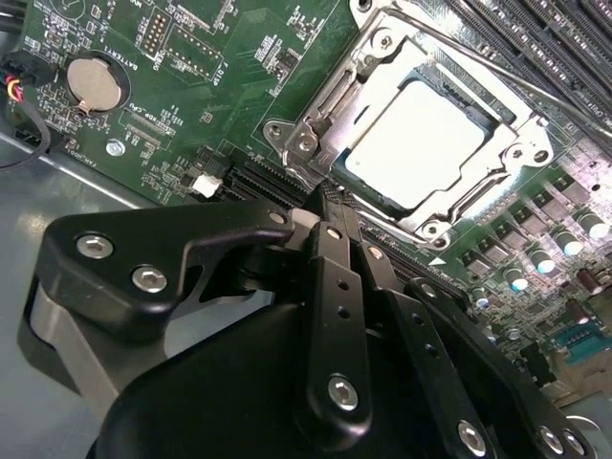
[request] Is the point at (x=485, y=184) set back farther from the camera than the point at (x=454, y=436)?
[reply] yes
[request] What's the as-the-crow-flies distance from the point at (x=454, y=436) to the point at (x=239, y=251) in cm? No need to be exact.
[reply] 7
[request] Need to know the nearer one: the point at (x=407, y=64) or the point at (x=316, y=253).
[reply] point at (x=316, y=253)
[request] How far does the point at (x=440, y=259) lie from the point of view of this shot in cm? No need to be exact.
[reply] 19
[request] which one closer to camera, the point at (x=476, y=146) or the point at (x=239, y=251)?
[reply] point at (x=239, y=251)
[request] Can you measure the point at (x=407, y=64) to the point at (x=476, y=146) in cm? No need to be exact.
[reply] 4
